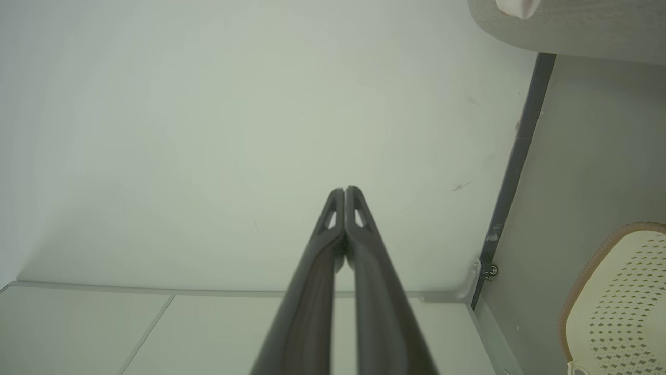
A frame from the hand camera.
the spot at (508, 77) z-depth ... 660 millimetres
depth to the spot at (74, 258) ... 1001 millimetres
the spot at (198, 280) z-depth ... 1048 millimetres
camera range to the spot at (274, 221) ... 900 millimetres
